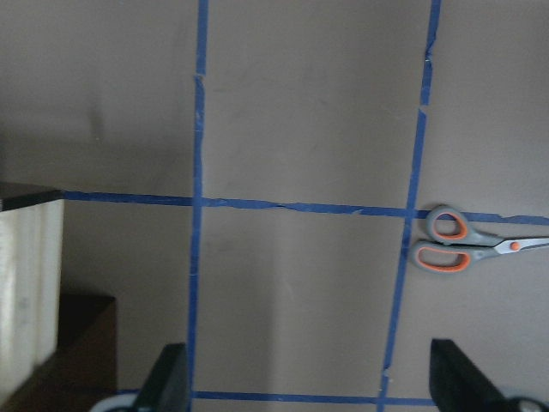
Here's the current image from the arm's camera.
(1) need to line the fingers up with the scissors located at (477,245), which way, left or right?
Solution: Right for the scissors located at (477,245).
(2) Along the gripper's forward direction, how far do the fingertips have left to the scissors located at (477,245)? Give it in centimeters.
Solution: 29.6 cm more.
